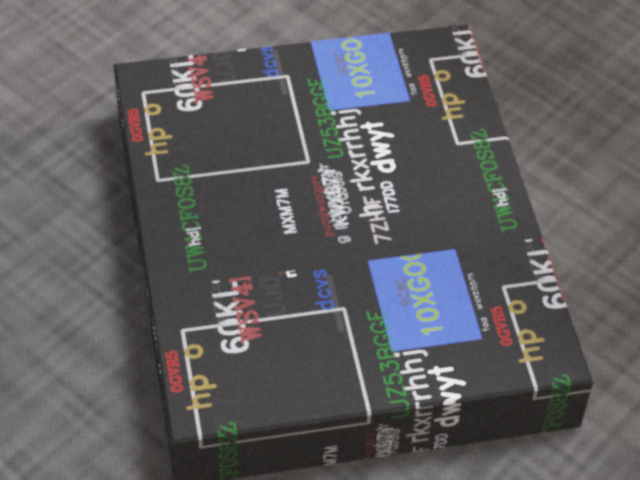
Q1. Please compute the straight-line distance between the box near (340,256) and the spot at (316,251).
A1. ~7 mm

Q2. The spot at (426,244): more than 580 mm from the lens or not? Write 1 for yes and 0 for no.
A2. 0

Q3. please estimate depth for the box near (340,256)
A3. ~463 mm

